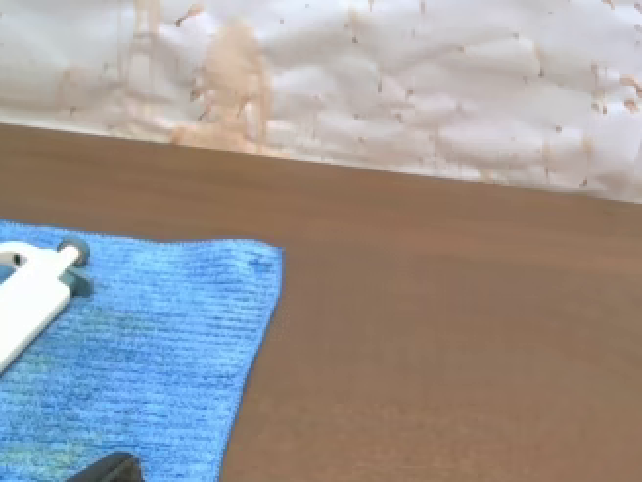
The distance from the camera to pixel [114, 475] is 9 cm.
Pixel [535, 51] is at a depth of 55 cm.
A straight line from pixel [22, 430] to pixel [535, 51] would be 48 cm long.
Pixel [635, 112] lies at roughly 57 cm from the camera.
